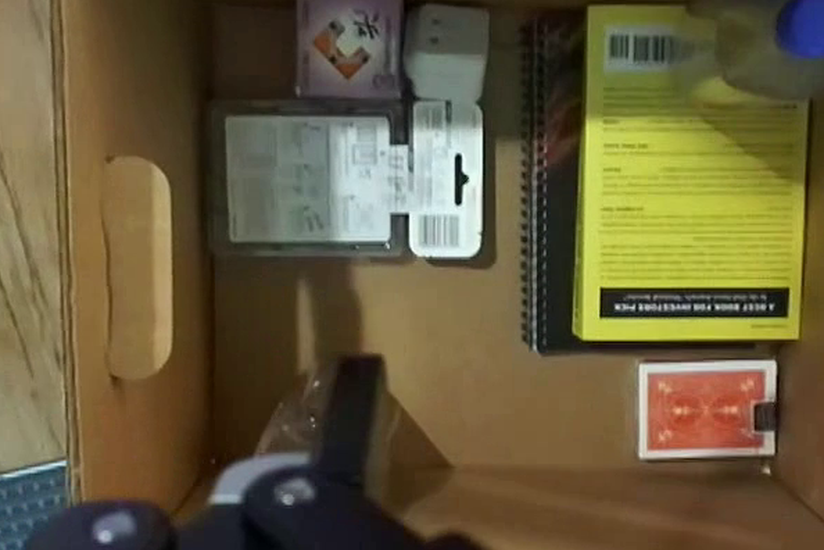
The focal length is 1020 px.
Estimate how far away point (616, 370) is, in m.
0.680
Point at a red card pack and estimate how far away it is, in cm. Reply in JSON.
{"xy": [706, 410], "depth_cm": 67.5}
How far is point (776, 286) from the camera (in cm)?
63.9
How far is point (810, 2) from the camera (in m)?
0.447
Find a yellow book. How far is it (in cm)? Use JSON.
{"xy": [694, 213], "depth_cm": 63.4}
